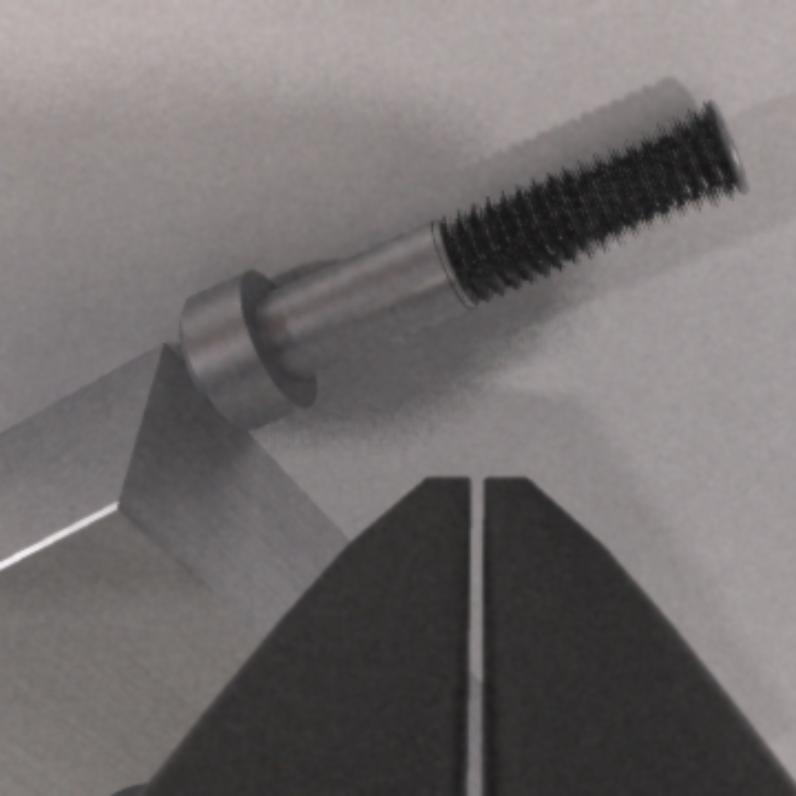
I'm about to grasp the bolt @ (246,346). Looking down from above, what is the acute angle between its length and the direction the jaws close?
About 25 deg
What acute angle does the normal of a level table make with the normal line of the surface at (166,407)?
About 90 deg
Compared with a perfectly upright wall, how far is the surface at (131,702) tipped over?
About 90 deg
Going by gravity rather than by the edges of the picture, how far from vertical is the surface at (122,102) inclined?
About 90 deg
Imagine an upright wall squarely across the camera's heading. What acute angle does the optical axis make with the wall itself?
About 37 deg
